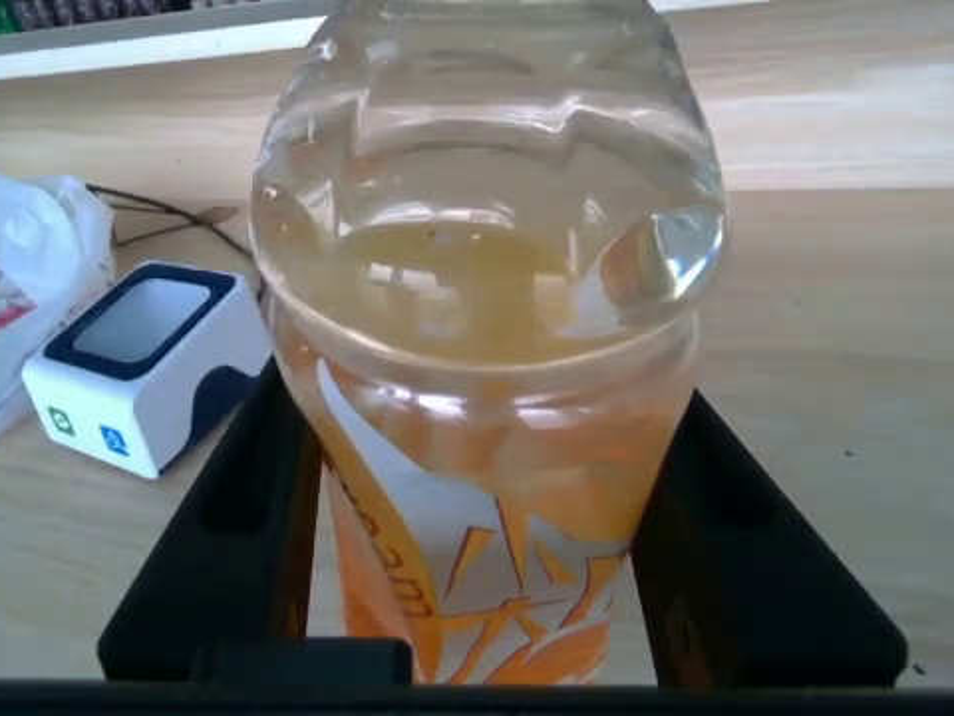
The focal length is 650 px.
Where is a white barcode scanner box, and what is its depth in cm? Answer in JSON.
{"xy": [138, 378], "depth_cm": 32.9}
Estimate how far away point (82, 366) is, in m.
0.348
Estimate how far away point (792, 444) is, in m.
0.306
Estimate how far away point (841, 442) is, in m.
0.302
